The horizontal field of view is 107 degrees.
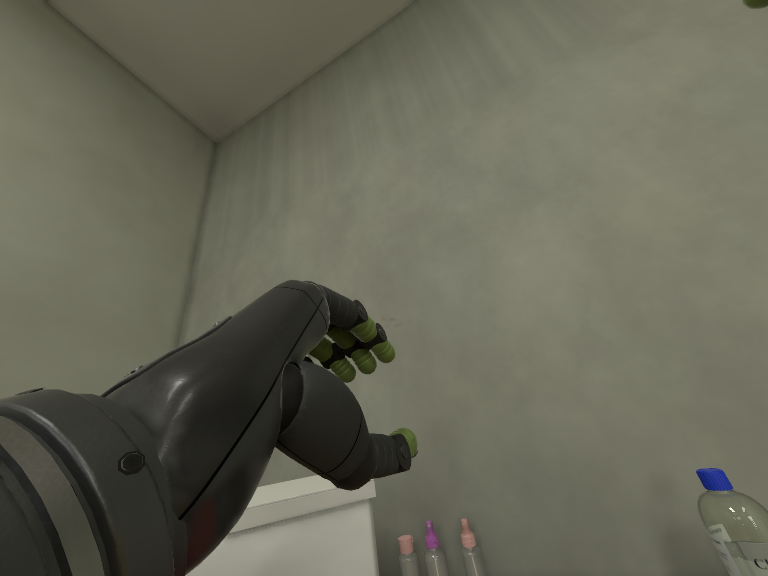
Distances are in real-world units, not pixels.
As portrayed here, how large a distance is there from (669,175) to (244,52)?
1.741 meters

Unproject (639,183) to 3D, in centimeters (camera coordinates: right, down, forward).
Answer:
(54.7, -22.4, 60.7)

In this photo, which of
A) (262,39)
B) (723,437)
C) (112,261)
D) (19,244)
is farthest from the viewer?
(262,39)

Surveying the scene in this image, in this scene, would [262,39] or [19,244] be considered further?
[262,39]

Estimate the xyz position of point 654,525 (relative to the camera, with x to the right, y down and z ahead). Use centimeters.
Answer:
(41.0, 36.0, 43.0)

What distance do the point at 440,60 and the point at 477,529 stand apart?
4.595 feet

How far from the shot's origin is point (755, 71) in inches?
23.04

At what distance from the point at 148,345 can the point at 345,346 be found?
122.8cm

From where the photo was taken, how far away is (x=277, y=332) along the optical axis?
97mm

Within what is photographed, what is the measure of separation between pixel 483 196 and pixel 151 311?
50.17 inches

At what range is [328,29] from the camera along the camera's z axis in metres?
1.340

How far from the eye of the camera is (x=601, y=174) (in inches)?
25.57

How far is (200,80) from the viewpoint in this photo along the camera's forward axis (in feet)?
4.737

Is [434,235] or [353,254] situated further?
[353,254]

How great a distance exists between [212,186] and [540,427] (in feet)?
5.894

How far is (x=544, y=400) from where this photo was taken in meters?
0.546

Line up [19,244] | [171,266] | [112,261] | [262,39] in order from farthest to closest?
1. [262,39]
2. [171,266]
3. [112,261]
4. [19,244]

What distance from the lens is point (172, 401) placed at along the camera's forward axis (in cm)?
6.4

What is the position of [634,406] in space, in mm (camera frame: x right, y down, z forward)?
(430, 203, 487)

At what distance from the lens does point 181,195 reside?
1.400 meters

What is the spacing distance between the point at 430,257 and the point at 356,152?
585 mm

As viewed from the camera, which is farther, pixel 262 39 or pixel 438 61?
pixel 262 39

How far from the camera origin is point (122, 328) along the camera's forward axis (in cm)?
100.9
